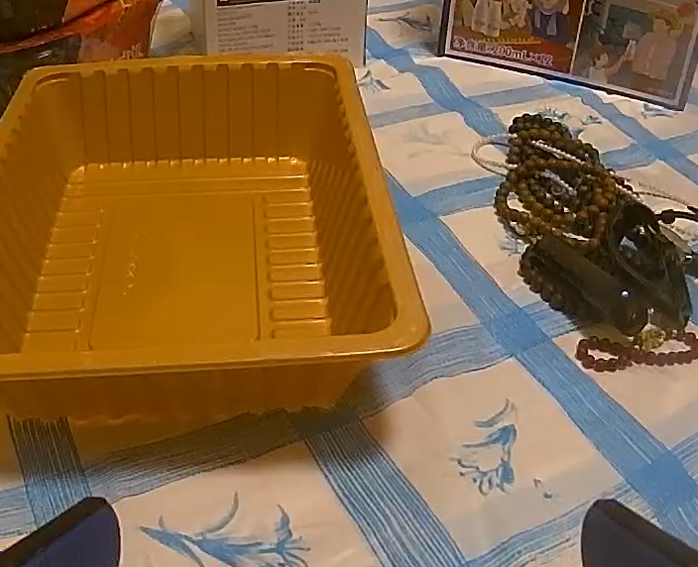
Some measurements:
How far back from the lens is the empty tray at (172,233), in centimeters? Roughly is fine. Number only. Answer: 41
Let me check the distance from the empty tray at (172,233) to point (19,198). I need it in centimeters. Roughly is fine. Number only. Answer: 9
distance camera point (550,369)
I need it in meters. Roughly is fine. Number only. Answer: 0.35
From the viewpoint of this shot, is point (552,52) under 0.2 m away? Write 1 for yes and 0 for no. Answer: 0
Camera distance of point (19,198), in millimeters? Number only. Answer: 374
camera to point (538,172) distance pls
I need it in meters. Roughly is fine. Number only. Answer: 0.47
